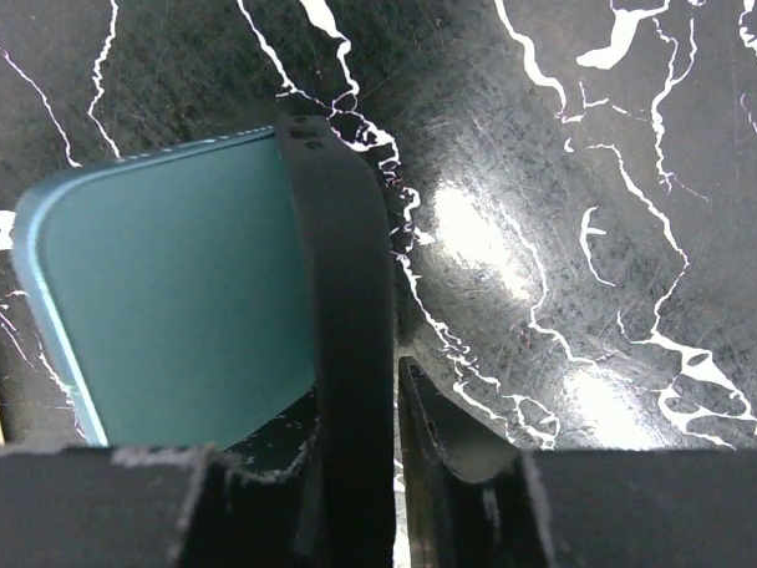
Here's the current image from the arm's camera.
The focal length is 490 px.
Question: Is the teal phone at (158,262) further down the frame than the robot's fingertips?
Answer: no

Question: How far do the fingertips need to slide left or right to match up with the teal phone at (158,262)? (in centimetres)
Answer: left by 4.0

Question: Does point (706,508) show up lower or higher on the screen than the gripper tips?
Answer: lower

